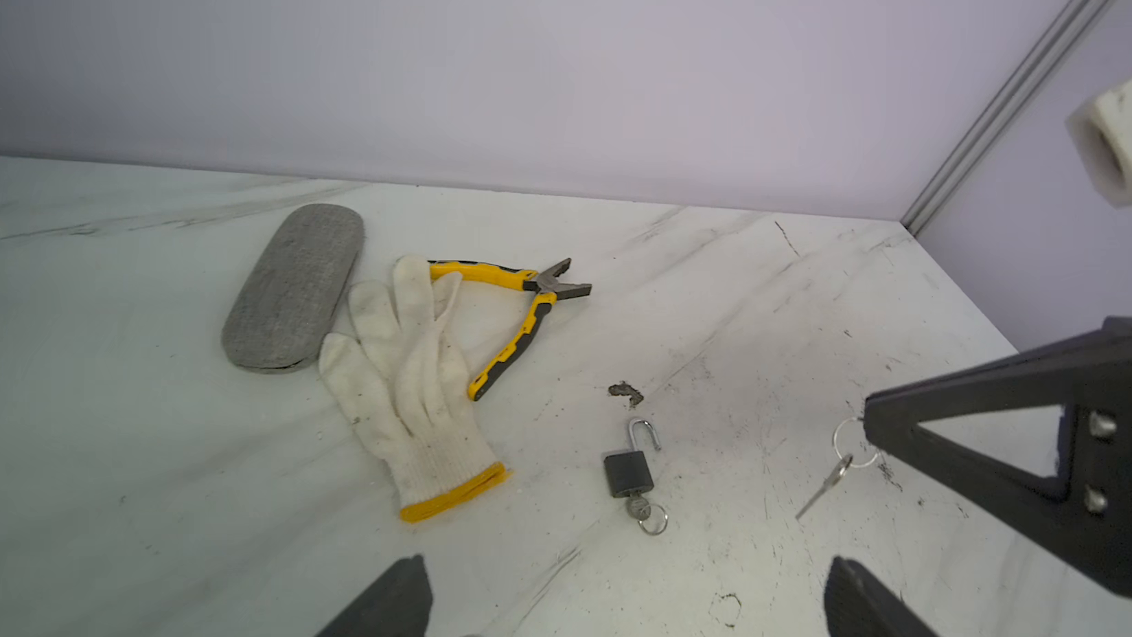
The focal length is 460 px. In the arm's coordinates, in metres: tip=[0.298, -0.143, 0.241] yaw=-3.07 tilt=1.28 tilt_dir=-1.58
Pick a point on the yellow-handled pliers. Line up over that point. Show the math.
Yellow-handled pliers: at (523, 280)
Going straight down, the gripper lands: below the picture
Error right in the picture: about -0.050 m
Error up in the picture: about 0.312 m
Picture right, in the arm's axes = (cos(yaw), sin(yaw)) = (cos(-3.07), sin(-3.07)) = (-0.997, -0.072)
Picture up, in the arm's axes = (-sin(yaw), cos(yaw)) = (0.072, -0.997)
Move = error right * picture right + error up * picture up = -0.050 * (-0.997, -0.072) + 0.312 * (0.072, -0.997) = (0.072, -0.307) m
Goal = tip + move = (0.298, -0.143) + (0.072, -0.307) = (0.370, -0.450) m
Distance to move = sqrt(0.072^2 + (-0.307)^2) = 0.315 m
Lined up before moving (within 0.02 m)? 0.315 >= 0.02, so no
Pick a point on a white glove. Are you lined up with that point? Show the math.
White glove: at (395, 377)
Going straight down, the gripper lands: below the picture
Error right in the picture: about -0.123 m
Error up in the picture: about 0.190 m
Picture right, in the arm's axes = (cos(yaw), sin(yaw)) = (cos(-3.07), sin(-3.07)) = (-0.997, -0.072)
Picture up, in the arm's axes = (-sin(yaw), cos(yaw)) = (0.072, -0.997)
Move = error right * picture right + error up * picture up = -0.123 * (-0.997, -0.072) + 0.190 * (0.072, -0.997) = (0.136, -0.181) m
Goal = tip + move = (0.298, -0.143) + (0.136, -0.181) = (0.434, -0.324) m
Distance to move = sqrt(0.136^2 + (-0.181)^2) = 0.226 m
Lined up (within 0.02 m)? 0.226 >= 0.02, so no
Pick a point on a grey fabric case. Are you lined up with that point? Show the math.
Grey fabric case: at (281, 317)
Going straight down, the gripper lands: below the picture
Error right in the picture: about -0.204 m
Error up in the picture: about 0.209 m
Picture right, in the arm's axes = (cos(yaw), sin(yaw)) = (cos(-3.07), sin(-3.07)) = (-0.997, -0.072)
Picture up, in the arm's axes = (-sin(yaw), cos(yaw)) = (0.072, -0.997)
Move = error right * picture right + error up * picture up = -0.204 * (-0.997, -0.072) + 0.209 * (0.072, -0.997) = (0.218, -0.194) m
Goal = tip + move = (0.298, -0.143) + (0.218, -0.194) = (0.516, -0.337) m
Distance to move = sqrt(0.218^2 + (-0.194)^2) = 0.292 m
Lined up (within 0.02 m)? 0.292 >= 0.02, so no
